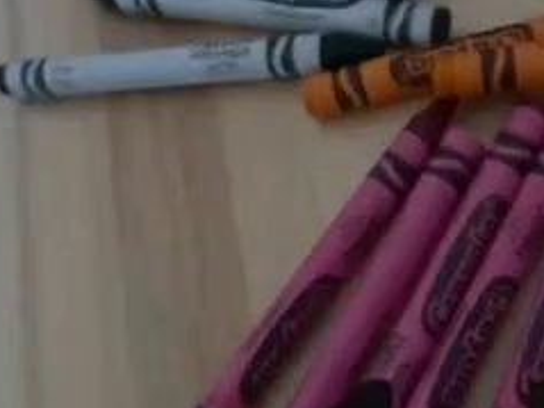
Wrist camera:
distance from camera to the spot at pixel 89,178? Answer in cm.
about 17.9 centimeters
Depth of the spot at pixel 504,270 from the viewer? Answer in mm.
about 127 millimeters
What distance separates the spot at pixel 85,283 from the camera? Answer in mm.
about 170 millimeters
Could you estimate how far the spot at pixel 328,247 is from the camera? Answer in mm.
about 142 millimeters
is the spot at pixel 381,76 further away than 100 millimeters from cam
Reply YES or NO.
YES
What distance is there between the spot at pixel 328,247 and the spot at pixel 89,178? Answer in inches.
about 2.5 inches
